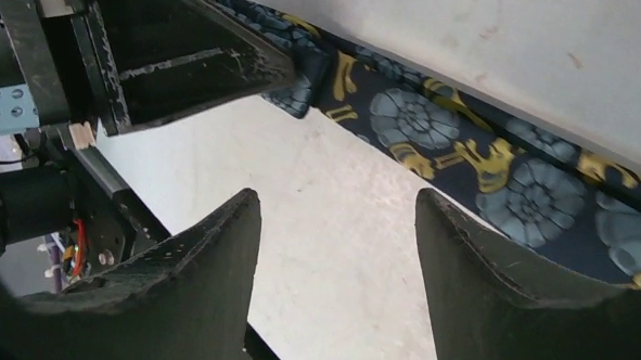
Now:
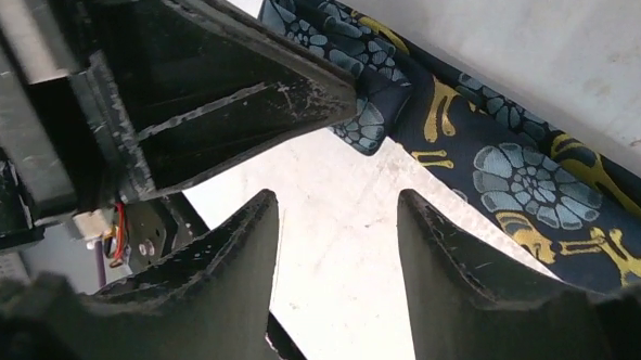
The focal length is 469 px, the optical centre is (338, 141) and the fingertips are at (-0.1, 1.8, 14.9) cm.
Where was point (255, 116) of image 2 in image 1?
[212, 77]
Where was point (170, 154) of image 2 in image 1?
[144, 101]
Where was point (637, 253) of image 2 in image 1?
[485, 154]
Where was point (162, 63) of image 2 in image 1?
[140, 25]
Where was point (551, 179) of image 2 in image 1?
[424, 110]
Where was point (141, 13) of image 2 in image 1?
out of view
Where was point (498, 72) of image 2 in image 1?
[384, 40]
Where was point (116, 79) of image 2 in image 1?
[106, 28]
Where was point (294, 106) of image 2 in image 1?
[244, 71]
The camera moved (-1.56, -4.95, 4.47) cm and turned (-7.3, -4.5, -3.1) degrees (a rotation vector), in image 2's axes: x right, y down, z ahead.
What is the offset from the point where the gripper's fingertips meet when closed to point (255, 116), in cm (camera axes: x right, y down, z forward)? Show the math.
In image 1: (212, 77)
Lens distortion: small
With the camera's turn undone = (212, 77) rotated by (7.3, 4.5, 3.1) degrees = (253, 11)
Disparity in y = 11 − 116 = -105 px
Pixels from centre = 11 − 141 = -130 px
Depth = (focal length × move down − pixels from centre × move ahead) ÷ disparity = (469 × (-4.95) − (-130) × 4.47) ÷ (-105) = (-2321.55 − (-581.1)) ÷ (-105) = -1740.45 ÷ (-105) = 16.6 cm
Right of the camera = (x − centre x) × depth ÷ focal length = (255 − 338) × 16.6 ÷ 469 = -2.9 cm
Down from the camera = (y − centre y) × depth ÷ focal length = (116 − 141) × 16.6 ÷ 469 = -0.9 cm
Offset = (right, down, depth) − fingertips = (-2.9, -0.9, 16.6) − (-0.1, 1.8, 14.9) = (-2.8, -2.7, 1.7) cm
Between the fingers? no
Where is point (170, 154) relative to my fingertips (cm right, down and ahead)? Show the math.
In image 1: (144, 101)
Lens distortion: small
With the camera's turn undone = (144, 101) rotated by (7.3, 4.5, 3.1) degrees = (186, 32)
Disparity in y = 32 − 154 = -122 px
Pixels from centre = 32 − 141 = -109 px
Depth = (focal length × move down − pixels from centre × move ahead) ÷ disparity = (469 × (-4.95) − (-109) × 4.47) ÷ (-122) = (-2321.55 − (-487.23)) ÷ (-122) = -1834.32 ÷ (-122) = 15.0 cm
Right of the camera = (x − centre x) × depth ÷ focal length = (170 − 338) × 15.0 ÷ 469 = -5.4 cm
Down from the camera = (y − centre y) × depth ÷ focal length = (154 − 141) × 15.0 ÷ 469 = 0.4 cm
Offset = (right, down, depth) − fingertips = (-5.4, 0.4, 15.0) − (-0.1, 1.8, 14.9) = (-5.3, -1.4, 0.1) cm
Between the fingers? no
